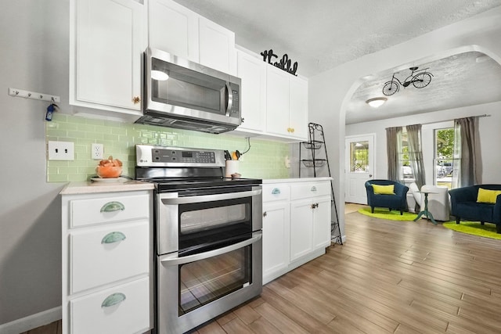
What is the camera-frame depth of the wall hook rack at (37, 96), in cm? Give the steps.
Opposite edges: (8, 91), (60, 99)
Physical size parallel to the image plane ≈ 35.3 cm
Size in the image = √((60 − 8)² + (99 − 91)²) = 53 px
Focal length ≈ 220 px
Depth = focal length × physical size / size in the image = 220 × 35.3 / 53 = 146.5 cm
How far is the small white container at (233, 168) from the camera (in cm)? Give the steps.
Opposite edges: (230, 160), (230, 177)
Physical size parallel to the image plane ≈ 17.5 cm
Size in the image = 177 − 160 = 17 px
Depth = focal length × physical size / size in the image = 220 × 17.5 / 17 = 226.5 cm
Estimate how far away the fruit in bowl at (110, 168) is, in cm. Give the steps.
Opposite edges: (96, 167), (122, 167)
Physical size parallel to the image plane ≈ 17.7 cm
Size in the image = 122 − 96 = 26 px
Depth = focal length × physical size / size in the image = 220 × 17.7 / 26 = 149.8 cm
